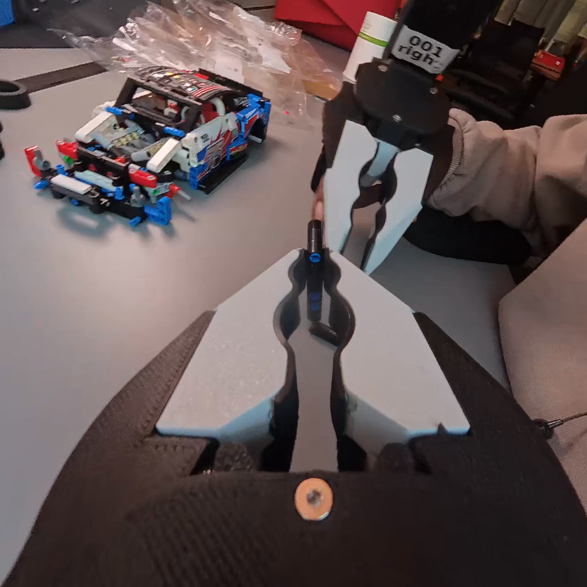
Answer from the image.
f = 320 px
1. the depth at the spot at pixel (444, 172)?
~212 millimetres
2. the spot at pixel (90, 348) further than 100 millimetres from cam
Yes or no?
Yes
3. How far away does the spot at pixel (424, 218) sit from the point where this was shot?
~350 millimetres
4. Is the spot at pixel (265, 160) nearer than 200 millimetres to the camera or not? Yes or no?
No
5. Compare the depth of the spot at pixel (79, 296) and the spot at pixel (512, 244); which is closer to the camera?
The spot at pixel (79, 296)
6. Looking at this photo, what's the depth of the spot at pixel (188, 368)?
~80 millimetres
